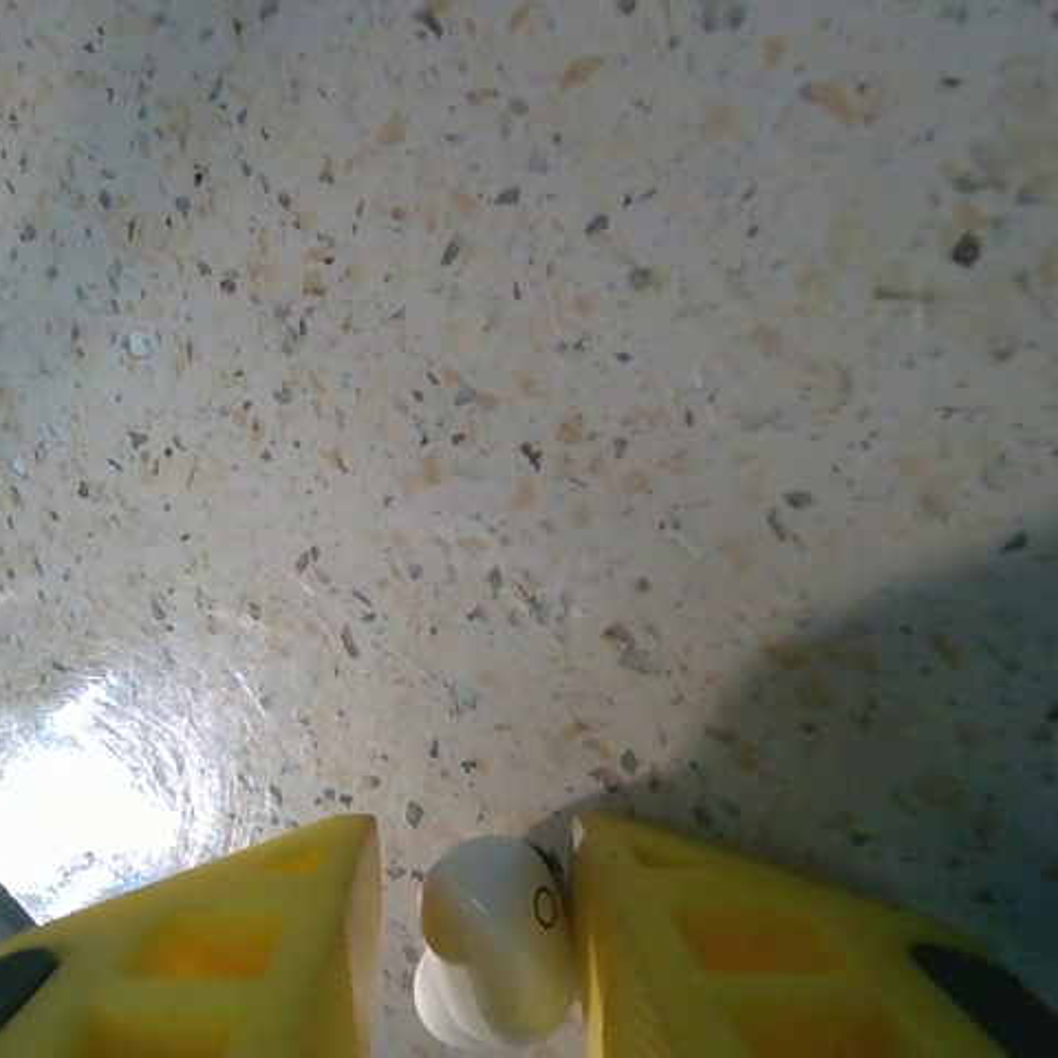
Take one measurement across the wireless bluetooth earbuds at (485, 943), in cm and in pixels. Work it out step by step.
Actual span ≈ 1.6 cm
Edge pixels: (424, 943), (571, 943)
Span in pixels = 571 − 424 = 147 px
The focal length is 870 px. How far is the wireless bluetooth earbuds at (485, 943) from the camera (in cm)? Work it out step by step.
Distance = focal length × actual span ÷ span in pixels = 870 × 1.6 ÷ 147 = 9.5 cm
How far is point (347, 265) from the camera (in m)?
0.096
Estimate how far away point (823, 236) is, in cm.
6.8
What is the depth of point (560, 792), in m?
0.093
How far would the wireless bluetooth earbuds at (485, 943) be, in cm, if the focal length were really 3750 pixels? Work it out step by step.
Distance = focal length × actual span ÷ span in pixels = 3750 × 1.6 ÷ 147 = 40.8 cm
